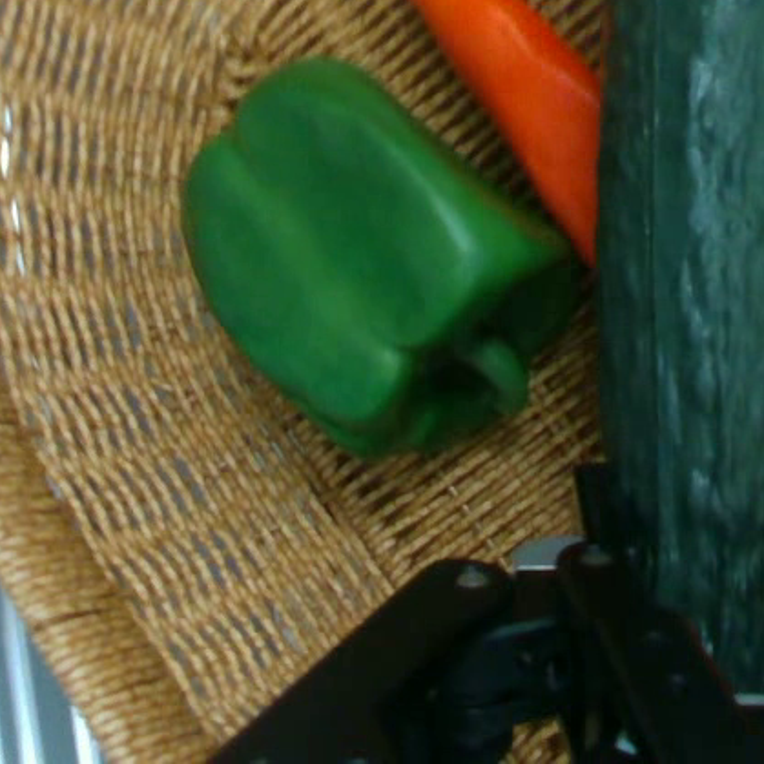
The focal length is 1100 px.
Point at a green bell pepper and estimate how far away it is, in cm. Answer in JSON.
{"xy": [376, 279], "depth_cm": 22.4}
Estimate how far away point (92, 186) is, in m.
0.295
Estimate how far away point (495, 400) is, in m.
0.257
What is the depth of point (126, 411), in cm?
28.4
